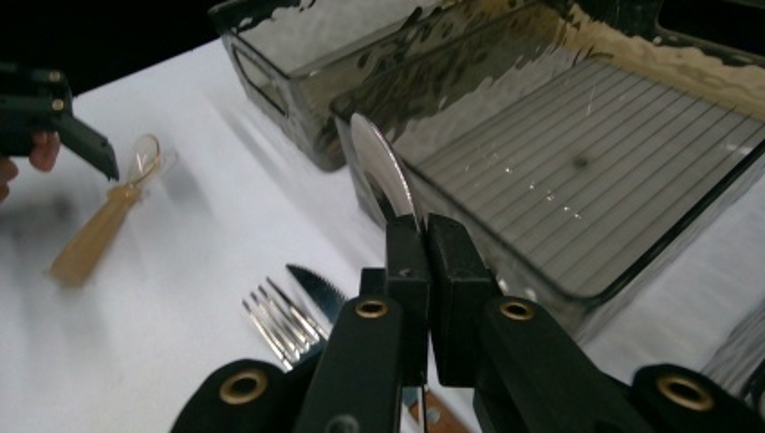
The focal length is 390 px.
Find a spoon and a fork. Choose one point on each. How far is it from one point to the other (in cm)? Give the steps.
Spoon: at (80, 255), depth ≈ 24.5 cm
Fork: at (296, 338), depth ≈ 20.4 cm
Gap in the image plane ≈ 15.1 cm
Depth gap = 24.5 − 20.4 = 4.1 cm
Total distance = √(gap in the image plane² + depth gap²) = √(15.1² + 4.1²) = 15.6 cm
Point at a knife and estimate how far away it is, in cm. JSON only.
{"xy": [325, 293], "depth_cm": 21.6}
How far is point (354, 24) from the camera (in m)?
0.390
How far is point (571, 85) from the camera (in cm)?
30.6
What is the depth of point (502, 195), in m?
0.245
